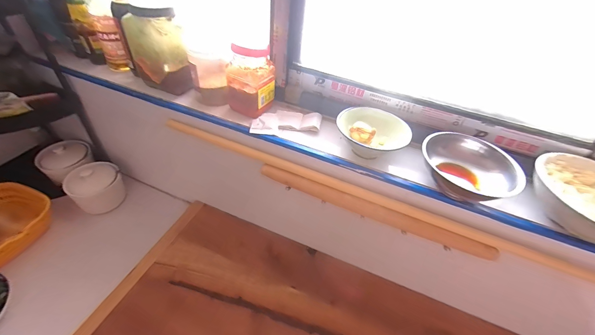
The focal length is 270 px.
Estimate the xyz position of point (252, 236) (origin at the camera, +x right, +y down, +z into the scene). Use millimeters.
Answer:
(-118, 181, 700)

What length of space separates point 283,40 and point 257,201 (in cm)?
67.6

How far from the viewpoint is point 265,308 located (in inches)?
23.05

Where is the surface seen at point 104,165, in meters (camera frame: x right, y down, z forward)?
(-0.537, -0.004, 0.748)

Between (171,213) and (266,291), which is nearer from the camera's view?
(266,291)

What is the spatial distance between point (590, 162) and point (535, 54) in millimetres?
212

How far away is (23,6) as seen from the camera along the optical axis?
0.569 meters

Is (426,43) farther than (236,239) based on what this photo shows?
No

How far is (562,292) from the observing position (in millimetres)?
645

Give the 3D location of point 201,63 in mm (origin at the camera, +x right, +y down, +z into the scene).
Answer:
(-189, -203, 526)

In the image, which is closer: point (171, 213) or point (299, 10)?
point (299, 10)

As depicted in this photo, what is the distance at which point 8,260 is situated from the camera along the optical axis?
0.622 meters

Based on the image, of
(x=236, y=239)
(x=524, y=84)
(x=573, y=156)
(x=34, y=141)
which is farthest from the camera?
(x=34, y=141)

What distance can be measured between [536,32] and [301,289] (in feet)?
2.255

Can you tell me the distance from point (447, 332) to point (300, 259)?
0.350 m

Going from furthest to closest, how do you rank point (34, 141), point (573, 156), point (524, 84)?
point (34, 141) > point (524, 84) > point (573, 156)

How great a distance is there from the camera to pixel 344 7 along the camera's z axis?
52.3 cm

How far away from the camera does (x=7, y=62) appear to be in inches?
24.81

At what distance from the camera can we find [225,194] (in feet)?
3.462

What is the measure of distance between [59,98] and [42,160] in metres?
0.198

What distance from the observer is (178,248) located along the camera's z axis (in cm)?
65.8

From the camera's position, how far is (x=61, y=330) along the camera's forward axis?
2.182 ft

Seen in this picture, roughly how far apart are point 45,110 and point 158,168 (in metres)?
0.373
